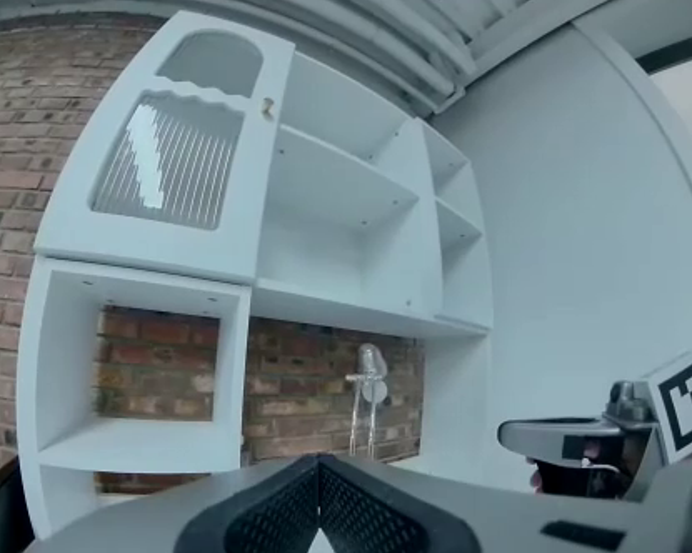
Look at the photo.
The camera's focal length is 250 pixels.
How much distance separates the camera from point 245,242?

The distance between the lens and point 245,242 is 33.0 cm.

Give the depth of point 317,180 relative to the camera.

The range from the camera to point 317,180 is 59.6 cm.

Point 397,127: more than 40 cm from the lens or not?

yes

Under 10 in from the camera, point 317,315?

no

